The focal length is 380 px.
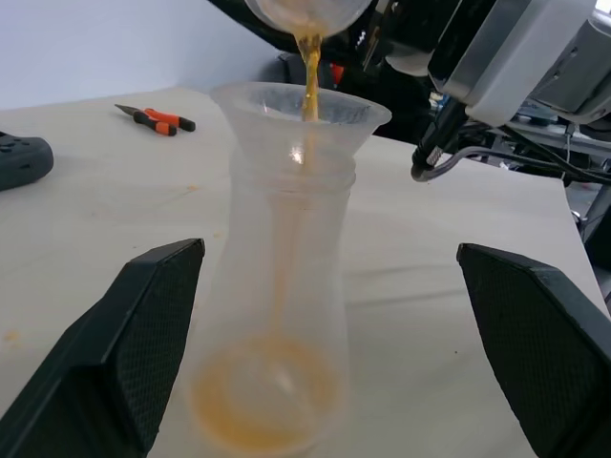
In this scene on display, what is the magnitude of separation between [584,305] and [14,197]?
0.43 m

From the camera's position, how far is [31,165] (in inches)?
14.73

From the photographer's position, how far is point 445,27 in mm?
133

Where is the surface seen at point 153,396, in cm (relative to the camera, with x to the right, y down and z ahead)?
(-2.8, 3.1, 6.7)

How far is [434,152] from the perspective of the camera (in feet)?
0.54

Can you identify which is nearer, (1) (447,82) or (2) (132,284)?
(2) (132,284)

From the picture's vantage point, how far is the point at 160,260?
74 mm

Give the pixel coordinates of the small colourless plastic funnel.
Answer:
(301,111)

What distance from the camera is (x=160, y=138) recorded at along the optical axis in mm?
555

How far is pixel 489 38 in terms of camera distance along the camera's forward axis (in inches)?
4.49

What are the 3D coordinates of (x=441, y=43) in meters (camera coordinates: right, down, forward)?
(0.049, -0.067, 0.135)

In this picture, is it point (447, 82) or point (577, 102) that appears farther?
point (577, 102)

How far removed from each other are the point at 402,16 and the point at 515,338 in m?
0.12

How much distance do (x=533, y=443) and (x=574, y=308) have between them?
0.03 meters

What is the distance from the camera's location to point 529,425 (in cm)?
7.0

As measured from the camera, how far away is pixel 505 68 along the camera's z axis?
0.11 meters

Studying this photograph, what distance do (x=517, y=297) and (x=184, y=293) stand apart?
71 millimetres

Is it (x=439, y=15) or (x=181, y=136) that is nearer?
(x=439, y=15)
